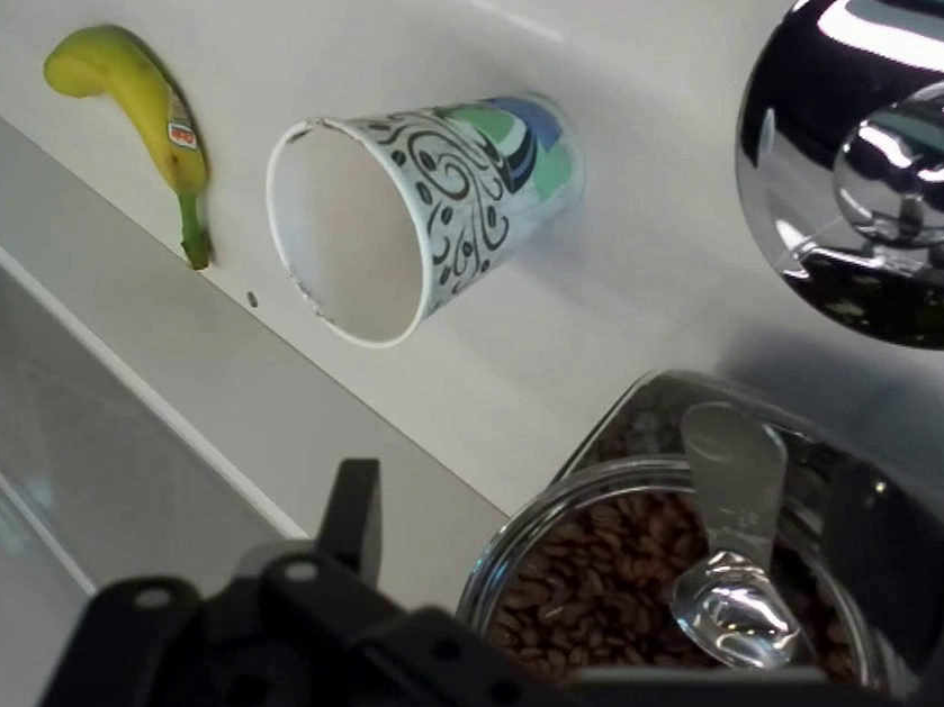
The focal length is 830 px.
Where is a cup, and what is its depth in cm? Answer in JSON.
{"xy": [415, 195], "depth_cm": 28.0}
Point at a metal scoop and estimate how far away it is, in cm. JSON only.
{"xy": [735, 616], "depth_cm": 24.0}
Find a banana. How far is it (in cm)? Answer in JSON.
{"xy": [100, 63], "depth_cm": 55.2}
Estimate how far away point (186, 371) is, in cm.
57.9
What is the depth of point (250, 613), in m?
0.113
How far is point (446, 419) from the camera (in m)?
0.511
